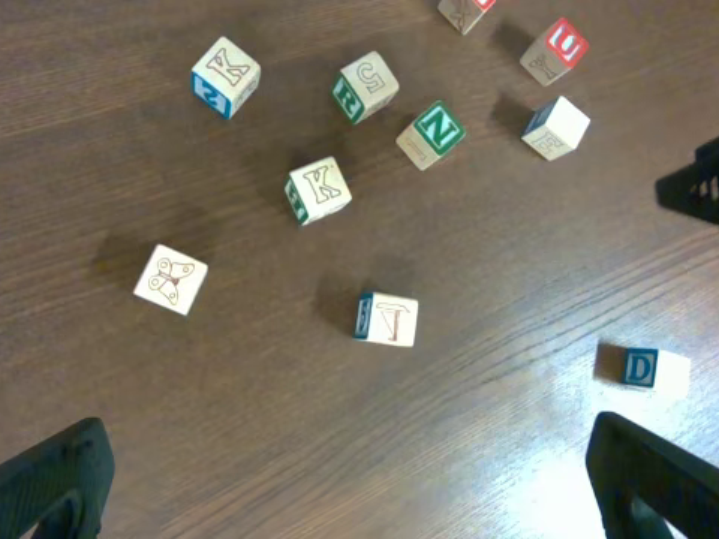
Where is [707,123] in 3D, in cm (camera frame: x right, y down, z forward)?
(32.1, -13.5, 44.9)

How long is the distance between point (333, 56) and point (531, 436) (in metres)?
0.31

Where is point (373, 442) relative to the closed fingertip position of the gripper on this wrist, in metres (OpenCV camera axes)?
(0.012, 0.080, 0.226)

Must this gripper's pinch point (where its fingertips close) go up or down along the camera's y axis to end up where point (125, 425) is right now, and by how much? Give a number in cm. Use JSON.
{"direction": "down", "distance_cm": 5.7}

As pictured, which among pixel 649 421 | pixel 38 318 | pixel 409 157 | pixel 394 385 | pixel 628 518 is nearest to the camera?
pixel 628 518

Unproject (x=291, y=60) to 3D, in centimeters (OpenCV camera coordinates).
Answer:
(-4.7, -14.5, 33.7)

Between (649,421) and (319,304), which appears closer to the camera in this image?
(319,304)

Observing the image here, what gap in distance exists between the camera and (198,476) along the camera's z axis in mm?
287

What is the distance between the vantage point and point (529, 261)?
373mm

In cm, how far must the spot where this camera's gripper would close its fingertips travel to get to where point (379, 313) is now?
20.6

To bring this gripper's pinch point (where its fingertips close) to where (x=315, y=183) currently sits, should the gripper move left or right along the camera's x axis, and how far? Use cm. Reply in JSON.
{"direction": "left", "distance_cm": 2.5}

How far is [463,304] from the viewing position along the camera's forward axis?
1.156ft

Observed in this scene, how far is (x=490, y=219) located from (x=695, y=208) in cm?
14.9

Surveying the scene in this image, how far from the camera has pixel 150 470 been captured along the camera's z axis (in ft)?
0.92

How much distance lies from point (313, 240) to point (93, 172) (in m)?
0.14

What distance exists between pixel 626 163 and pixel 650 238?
0.07 meters

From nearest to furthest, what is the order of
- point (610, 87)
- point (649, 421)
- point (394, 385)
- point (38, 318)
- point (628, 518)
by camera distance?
point (628, 518), point (38, 318), point (394, 385), point (649, 421), point (610, 87)

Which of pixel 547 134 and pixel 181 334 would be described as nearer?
pixel 181 334

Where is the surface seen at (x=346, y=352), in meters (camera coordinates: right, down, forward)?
(-0.009, 0.055, 0.323)

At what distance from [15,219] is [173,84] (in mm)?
125

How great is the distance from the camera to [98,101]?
29.6 centimetres

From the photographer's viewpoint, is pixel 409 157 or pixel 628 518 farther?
pixel 409 157

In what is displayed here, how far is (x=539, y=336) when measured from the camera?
368mm

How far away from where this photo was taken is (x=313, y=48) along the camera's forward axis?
34.3cm

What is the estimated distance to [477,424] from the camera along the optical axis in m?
0.34

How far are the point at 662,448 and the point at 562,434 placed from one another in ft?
1.05

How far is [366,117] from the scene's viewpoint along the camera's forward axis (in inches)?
13.50
